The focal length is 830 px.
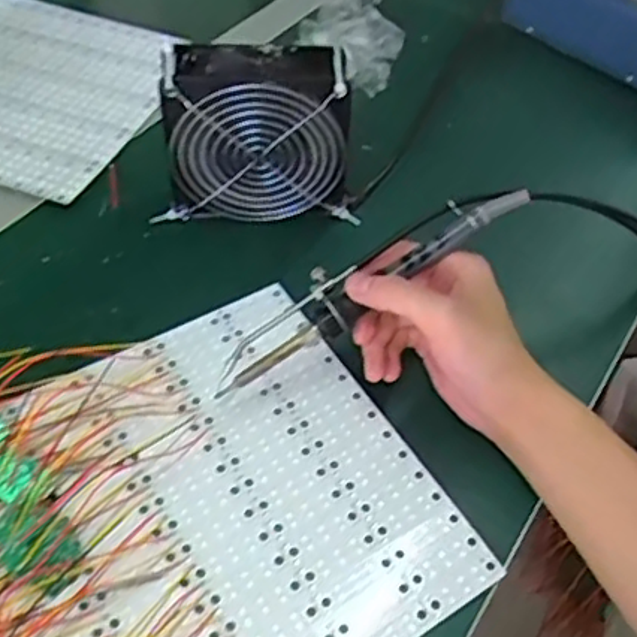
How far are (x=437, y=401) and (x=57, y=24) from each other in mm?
513

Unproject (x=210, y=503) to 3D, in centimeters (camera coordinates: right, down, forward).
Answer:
(-5.8, 10.0, 46.3)

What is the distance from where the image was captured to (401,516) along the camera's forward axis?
460 mm

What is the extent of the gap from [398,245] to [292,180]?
11.1 cm

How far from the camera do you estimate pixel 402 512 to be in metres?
0.462

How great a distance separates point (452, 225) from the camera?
482mm

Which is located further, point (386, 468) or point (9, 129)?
point (9, 129)

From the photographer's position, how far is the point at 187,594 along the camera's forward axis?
0.431m

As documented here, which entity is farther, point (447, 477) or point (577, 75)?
point (577, 75)

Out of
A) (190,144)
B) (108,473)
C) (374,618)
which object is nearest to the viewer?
(374,618)

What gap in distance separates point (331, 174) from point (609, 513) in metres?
0.284

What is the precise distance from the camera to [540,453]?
0.449 meters

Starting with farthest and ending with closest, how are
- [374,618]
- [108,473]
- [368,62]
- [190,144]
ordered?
[368,62]
[190,144]
[108,473]
[374,618]

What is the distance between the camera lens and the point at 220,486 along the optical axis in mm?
469

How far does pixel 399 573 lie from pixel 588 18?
20.95 inches

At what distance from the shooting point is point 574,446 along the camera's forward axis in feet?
1.434

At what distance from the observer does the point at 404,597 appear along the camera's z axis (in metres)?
0.432

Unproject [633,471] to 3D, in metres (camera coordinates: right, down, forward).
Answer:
(0.164, 0.080, 0.425)

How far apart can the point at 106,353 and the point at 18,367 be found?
4.8cm

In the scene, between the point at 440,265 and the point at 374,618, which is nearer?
the point at 374,618

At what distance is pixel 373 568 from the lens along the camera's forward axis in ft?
1.444

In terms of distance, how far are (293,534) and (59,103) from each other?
1.353ft

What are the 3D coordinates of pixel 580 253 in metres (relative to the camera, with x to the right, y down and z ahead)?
(0.182, -0.045, 0.565)
